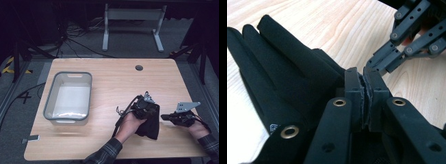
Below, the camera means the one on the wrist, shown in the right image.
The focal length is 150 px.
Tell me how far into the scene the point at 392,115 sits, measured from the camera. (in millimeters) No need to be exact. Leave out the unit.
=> 65
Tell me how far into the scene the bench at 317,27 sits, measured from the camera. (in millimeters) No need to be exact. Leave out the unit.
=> 241
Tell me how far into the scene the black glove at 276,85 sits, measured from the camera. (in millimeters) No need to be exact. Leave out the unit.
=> 175
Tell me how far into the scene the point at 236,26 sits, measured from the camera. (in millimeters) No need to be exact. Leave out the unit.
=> 217
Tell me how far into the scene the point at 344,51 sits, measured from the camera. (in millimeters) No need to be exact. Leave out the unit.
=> 222
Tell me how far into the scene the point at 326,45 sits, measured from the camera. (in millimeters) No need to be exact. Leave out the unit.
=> 223
